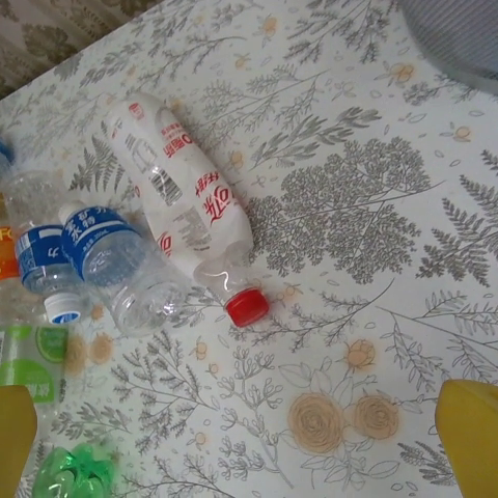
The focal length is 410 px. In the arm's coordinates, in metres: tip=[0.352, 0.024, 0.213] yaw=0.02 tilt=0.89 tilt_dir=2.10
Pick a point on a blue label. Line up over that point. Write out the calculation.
Blue label: at (90, 223)
Spot straight below the gripper: (397, 383)
Gap right in the picture ≈ -0.224 m
Gap up in the picture ≈ 0.136 m
Picture right, in the arm's axes = (cos(yaw), sin(yaw)) = (cos(0.02), sin(0.02)) = (1.000, 0.020)
Picture up, in the arm's axes = (-sin(yaw), cos(yaw)) = (-0.020, 1.000)
Move = gap right × picture right + gap up × picture up = -0.224 × (1.000, 0.020) + 0.136 × (-0.020, 1.000) = (-0.227, 0.132) m
Goal = tip + move = (0.352, 0.024) + (-0.227, 0.132) = (0.125, 0.156) m
Distance to move = √((-0.227)² + 0.132²) = 0.263 m
Lined up before the move (within 0.02 m)? 0.263 ≥ 0.02, so no
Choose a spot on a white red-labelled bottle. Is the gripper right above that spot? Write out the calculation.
White red-labelled bottle: at (197, 218)
Spot straight below the gripper: (397, 383)
Gap right in the picture ≈ -0.137 m
Gap up in the picture ≈ 0.134 m
Picture right, in the arm's axes = (cos(yaw), sin(yaw)) = (cos(0.02), sin(0.02)) = (1.000, 0.020)
Picture up, in the arm's axes = (-sin(yaw), cos(yaw)) = (-0.020, 1.000)
Move = gap right × picture right + gap up × picture up = -0.137 × (1.000, 0.020) + 0.134 × (-0.020, 1.000) = (-0.140, 0.131) m
Goal = tip + move = (0.352, 0.024) + (-0.140, 0.131) = (0.212, 0.155) m
Distance to move = √((-0.140)² + 0.131²) = 0.192 m
Lined up (within 0.02 m)? 0.192 ≥ 0.02, so no
